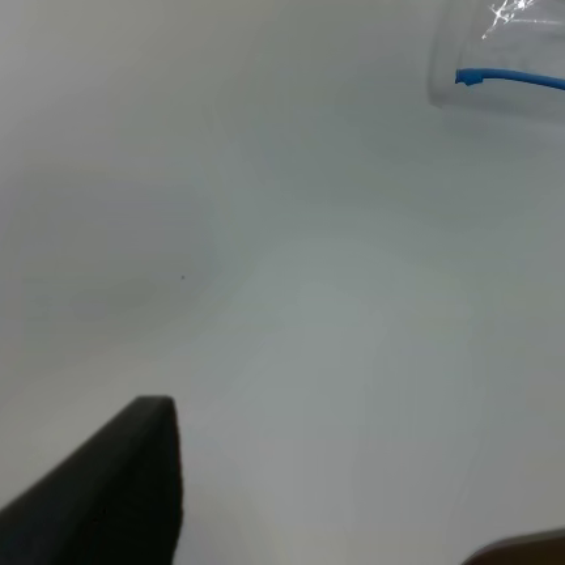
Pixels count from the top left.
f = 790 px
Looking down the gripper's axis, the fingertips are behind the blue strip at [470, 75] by 43.1 centimeters.
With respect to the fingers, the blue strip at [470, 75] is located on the right.
